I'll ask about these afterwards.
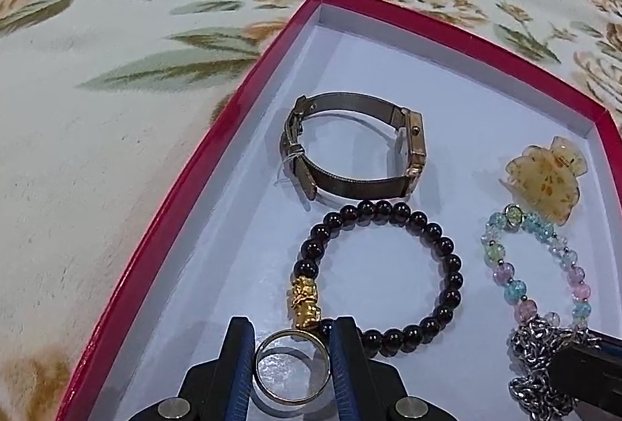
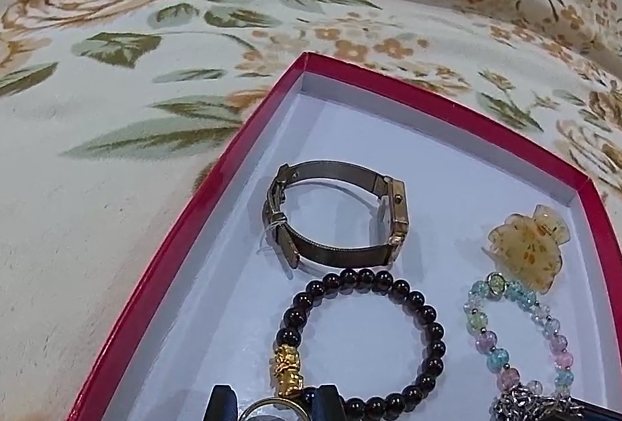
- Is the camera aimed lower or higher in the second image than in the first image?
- higher
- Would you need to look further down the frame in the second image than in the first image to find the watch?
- yes
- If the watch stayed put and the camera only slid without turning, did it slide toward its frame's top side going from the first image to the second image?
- yes
